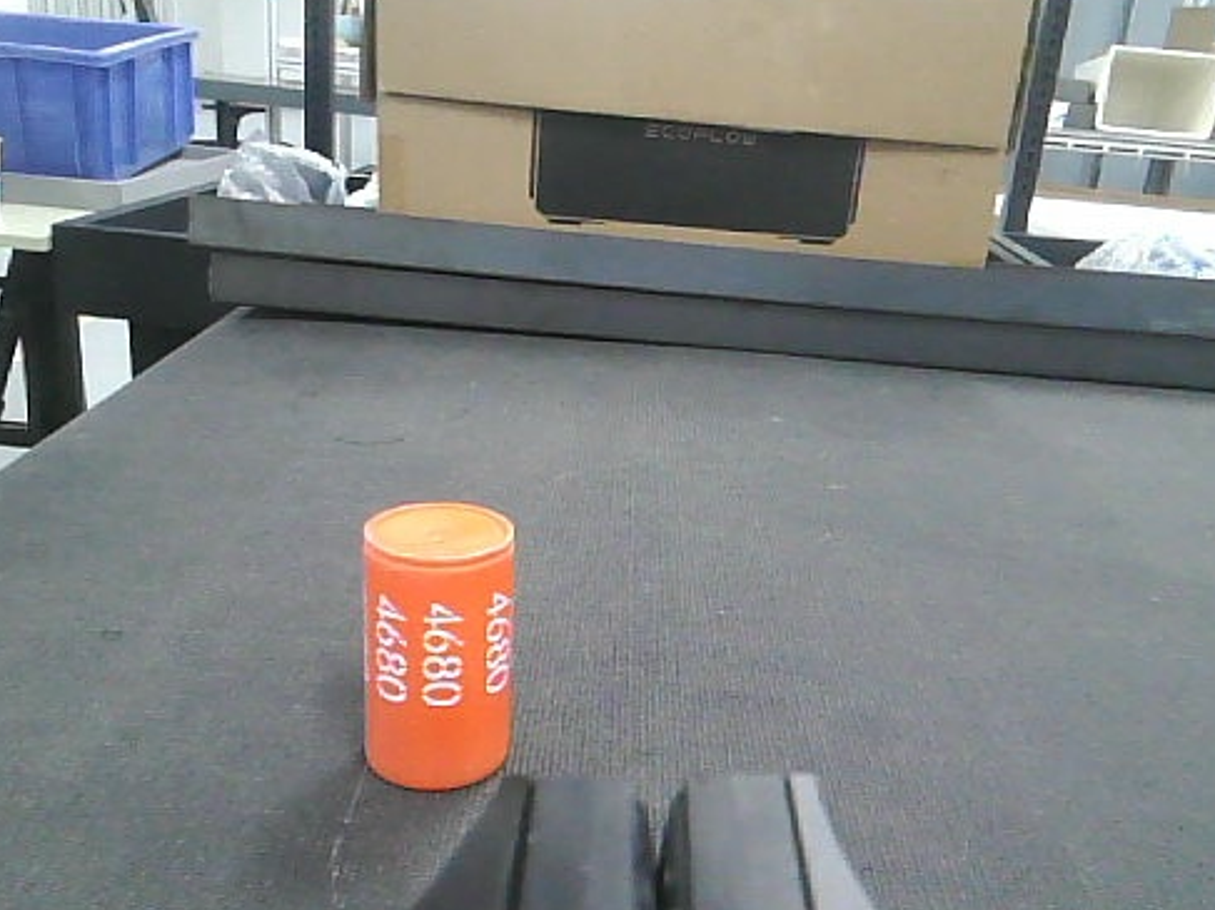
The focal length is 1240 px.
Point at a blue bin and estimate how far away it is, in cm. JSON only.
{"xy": [83, 98], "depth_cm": 151.8}
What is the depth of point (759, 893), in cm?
9.2
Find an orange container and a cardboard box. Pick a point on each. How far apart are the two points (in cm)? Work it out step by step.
Orange container: pixel (440, 559), depth ≈ 36.4 cm
Cardboard box: pixel (455, 160), depth ≈ 92.3 cm
Offset in the image plane ≈ 28.3 cm
Depth offset = 92.3 - 36.4 = 55.9 cm
Distance = √(offset in the image plane² + depth offset²) = √(28.3² + 55.9²) = 62.7 cm
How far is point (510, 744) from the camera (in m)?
0.411
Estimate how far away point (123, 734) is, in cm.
41.3
